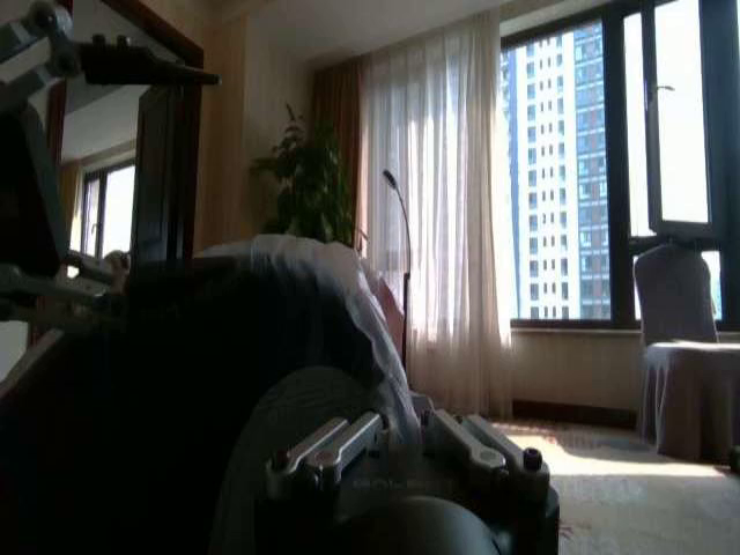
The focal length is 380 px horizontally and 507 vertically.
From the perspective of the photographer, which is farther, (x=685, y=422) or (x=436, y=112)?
(x=436, y=112)

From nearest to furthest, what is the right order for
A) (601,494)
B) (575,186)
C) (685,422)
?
(601,494)
(685,422)
(575,186)

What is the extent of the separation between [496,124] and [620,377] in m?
1.586

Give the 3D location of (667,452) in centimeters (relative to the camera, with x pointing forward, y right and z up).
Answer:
(186.1, 147.5, -62.2)

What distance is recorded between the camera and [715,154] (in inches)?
94.25

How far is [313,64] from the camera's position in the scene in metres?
3.489

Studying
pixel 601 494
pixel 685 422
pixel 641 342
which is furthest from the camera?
pixel 641 342

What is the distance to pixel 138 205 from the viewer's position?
10.350ft

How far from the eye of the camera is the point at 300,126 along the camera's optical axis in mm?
3144

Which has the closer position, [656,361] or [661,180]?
[656,361]

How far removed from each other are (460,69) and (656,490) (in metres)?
2.526

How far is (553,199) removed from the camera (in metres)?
2.853

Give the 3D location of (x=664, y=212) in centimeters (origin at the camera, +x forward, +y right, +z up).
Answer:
(247.7, 194.2, 37.0)

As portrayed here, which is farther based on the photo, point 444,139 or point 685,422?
point 444,139

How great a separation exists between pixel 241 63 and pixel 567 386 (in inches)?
116.05

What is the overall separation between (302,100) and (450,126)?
53.62 inches

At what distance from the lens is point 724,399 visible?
179.6 centimetres

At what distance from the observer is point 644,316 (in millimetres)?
2326

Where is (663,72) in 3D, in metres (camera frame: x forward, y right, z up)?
(2.553, 1.993, 1.101)

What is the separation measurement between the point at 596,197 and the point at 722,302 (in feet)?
2.904

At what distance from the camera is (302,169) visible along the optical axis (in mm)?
2723

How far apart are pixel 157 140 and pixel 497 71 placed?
2.737 meters

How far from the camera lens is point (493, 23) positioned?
115.69 inches
